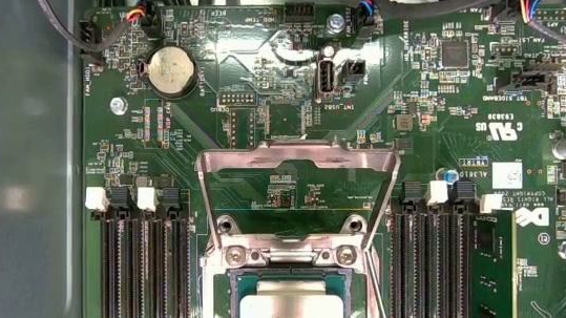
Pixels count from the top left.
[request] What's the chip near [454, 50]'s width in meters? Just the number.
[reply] 0.011
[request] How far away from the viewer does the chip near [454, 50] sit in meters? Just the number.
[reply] 0.179
